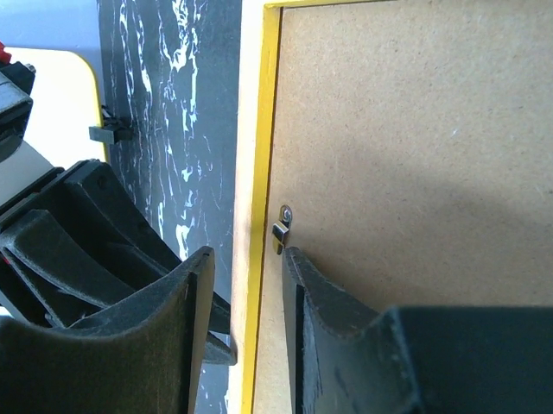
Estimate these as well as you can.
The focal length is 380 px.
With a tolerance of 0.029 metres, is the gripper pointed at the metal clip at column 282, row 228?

Yes

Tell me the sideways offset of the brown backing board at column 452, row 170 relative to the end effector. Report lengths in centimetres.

Maybe 5.3 centimetres to the right.

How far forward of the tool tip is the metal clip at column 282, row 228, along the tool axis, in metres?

Looks like 0.013 metres.

